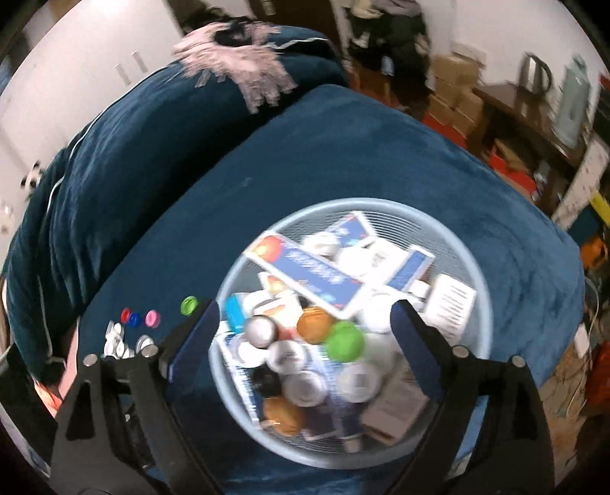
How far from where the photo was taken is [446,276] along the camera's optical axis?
161mm

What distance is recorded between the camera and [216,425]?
211 millimetres

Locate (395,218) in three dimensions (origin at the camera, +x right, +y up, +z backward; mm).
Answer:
(95, 24, -222)

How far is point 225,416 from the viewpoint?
0.710ft

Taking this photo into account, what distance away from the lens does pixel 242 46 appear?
46.2 centimetres

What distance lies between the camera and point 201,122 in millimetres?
465

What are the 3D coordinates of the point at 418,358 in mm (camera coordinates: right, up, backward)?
(47, -46, -76)

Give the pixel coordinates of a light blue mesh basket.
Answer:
(480, 304)

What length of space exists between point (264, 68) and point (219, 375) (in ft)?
2.156

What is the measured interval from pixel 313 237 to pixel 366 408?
16.2 cm

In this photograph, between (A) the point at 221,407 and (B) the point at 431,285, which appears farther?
(A) the point at 221,407

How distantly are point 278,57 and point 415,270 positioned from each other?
65.8cm

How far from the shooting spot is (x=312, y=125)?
51.5 cm

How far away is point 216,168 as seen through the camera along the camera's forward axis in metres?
0.536

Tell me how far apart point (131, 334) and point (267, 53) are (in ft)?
2.486

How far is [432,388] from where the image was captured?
6.2 centimetres

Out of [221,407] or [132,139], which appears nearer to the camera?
[221,407]

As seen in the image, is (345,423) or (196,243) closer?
(345,423)
